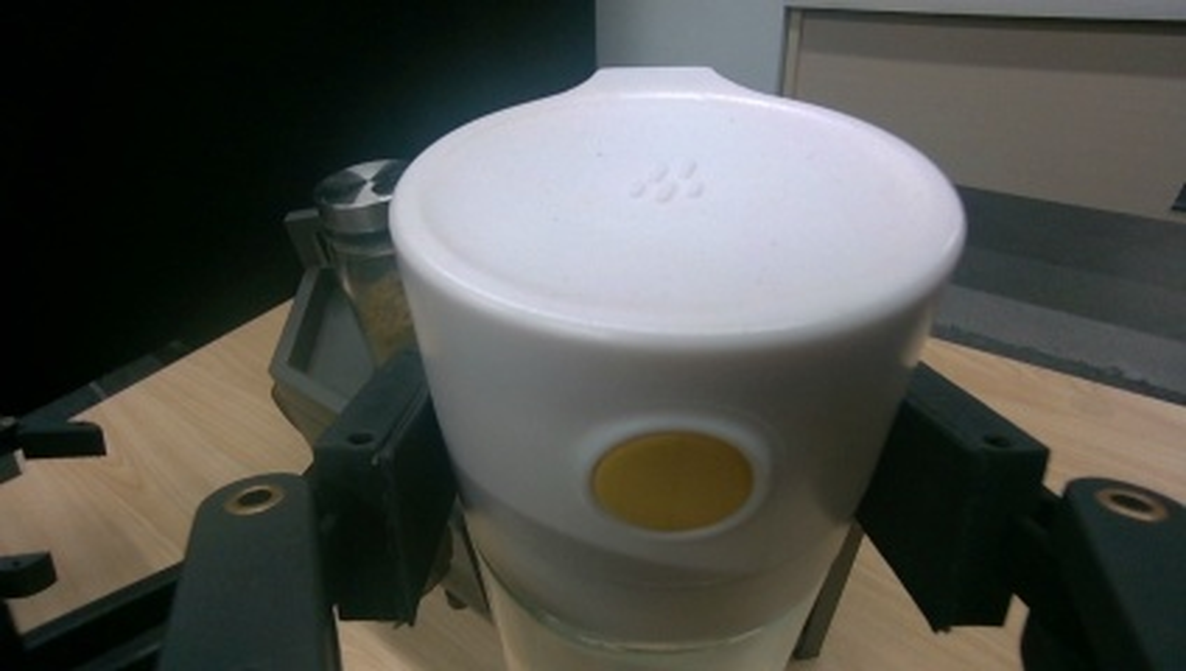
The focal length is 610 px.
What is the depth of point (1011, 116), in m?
1.180
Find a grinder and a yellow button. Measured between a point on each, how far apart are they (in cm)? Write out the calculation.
Grinder: at (681, 241), depth ≈ 5.7 cm
Yellow button: at (672, 479), depth ≈ 5.7 cm
Gap in the image plane ≈ 2.2 cm
Depth gap = 5.7 - 5.7 = 0.0 cm
Straight-line distance = sqrt(gap in the image plane^2 + depth gap^2) = sqrt(2.2^2 + 0.0^2) = 2.2 cm
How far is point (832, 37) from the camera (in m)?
1.287
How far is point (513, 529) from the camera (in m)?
0.070
